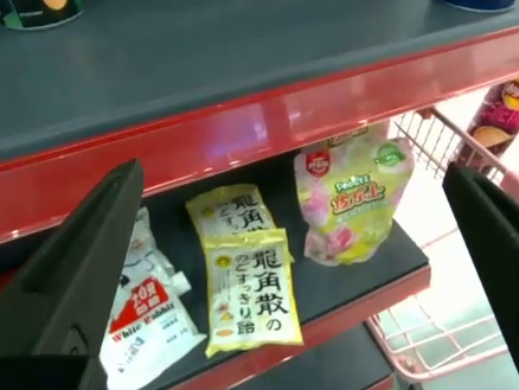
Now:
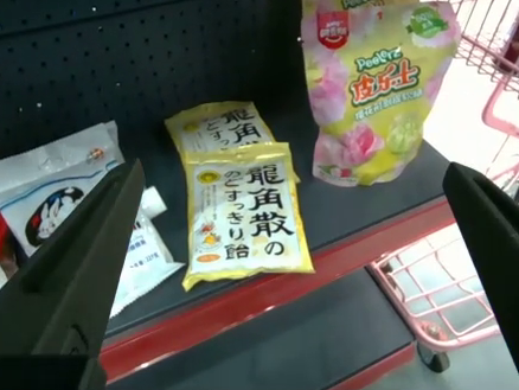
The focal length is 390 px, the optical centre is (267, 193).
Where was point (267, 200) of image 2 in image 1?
[268, 283]
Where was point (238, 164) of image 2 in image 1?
[246, 247]
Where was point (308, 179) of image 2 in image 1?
[301, 259]
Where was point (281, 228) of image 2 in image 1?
[279, 307]
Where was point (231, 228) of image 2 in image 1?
[241, 307]
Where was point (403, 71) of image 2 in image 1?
[372, 190]
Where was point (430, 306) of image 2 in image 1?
[407, 343]
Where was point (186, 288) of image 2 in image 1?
[208, 356]
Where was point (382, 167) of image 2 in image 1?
[358, 253]
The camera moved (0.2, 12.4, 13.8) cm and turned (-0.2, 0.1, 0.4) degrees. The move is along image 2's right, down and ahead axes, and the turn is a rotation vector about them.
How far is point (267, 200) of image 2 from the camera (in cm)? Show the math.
Match in image 1: (268, 283)
Lens distortion: small
With the camera's turn undone = (268, 283) rotated by (0.2, -0.1, -0.4) degrees = (268, 282)
Shift in y = 282 - 200 = 82 px
Pixels from centre = 282 - 193 = 89 px
Depth = (focal length * move down - pixels from centre * move ahead) / shift = (390 * 12.4 - 89 * 13.8) / 82 = (4836 - 1228.2) / 82 = 3607.8 / 82 = 44.0 cm
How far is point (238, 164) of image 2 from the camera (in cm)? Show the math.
Match in image 1: (246, 247)
Lens distortion: small
With the camera's turn undone = (246, 247) rotated by (0.2, -0.1, -0.4) degrees = (246, 246)
Shift in y = 246 - 164 = 82 px
Pixels from centre = 246 - 193 = 53 px
Depth = (focal length * move down - pixels from centre * move ahead) / shift = (390 * 12.4 - 53 * 13.8) / 82 = (4836 - 731.4) / 82 = 4104.6 / 82 = 50.1 cm
